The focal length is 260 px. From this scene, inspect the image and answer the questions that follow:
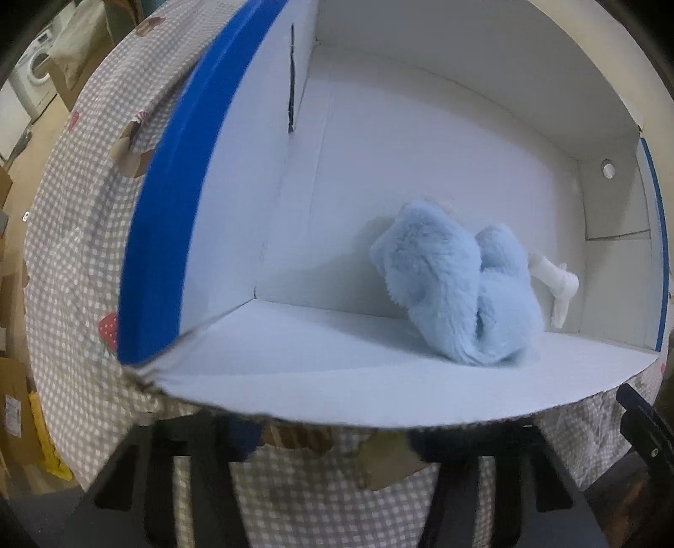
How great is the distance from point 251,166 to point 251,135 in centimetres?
1.2

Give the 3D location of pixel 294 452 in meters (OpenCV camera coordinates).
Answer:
(-0.020, 0.084, 0.112)

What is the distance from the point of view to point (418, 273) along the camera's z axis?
7.2 centimetres

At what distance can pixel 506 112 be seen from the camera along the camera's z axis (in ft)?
0.57

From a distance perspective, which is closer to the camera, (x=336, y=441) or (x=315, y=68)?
(x=336, y=441)

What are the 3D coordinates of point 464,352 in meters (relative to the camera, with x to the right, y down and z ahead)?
(0.037, 0.018, 0.065)

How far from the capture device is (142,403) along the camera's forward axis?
0.349ft

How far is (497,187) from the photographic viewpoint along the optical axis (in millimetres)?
169

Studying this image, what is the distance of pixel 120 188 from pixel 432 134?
0.24 metres

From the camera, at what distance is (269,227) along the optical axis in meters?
0.14

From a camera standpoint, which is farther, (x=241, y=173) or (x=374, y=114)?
(x=374, y=114)

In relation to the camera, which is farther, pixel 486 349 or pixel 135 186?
pixel 135 186

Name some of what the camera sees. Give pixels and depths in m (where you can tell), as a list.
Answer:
- white rolled sock (556, 283): 0.156 m
- washing machine (34, 76)

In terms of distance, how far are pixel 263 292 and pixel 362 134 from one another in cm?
12.2

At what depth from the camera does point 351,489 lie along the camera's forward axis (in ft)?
0.37

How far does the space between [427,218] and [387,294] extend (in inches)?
3.19

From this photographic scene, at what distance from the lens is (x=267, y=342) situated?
6.0cm

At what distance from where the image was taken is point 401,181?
0.16 metres
